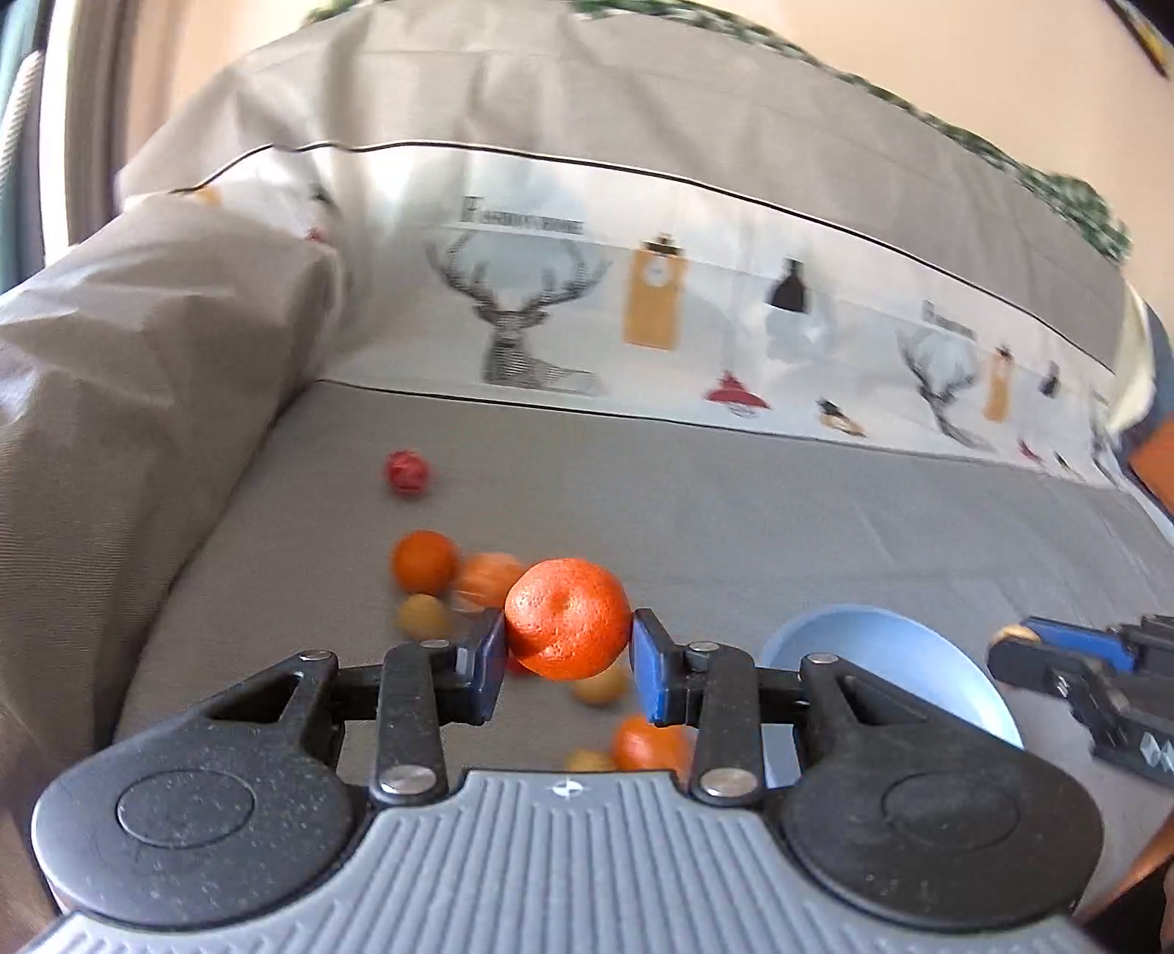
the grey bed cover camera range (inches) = 17.4
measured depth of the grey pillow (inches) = 8.0
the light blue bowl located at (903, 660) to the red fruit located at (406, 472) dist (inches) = 14.1
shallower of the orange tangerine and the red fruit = orange tangerine
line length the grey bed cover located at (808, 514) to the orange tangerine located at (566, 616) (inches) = 14.3
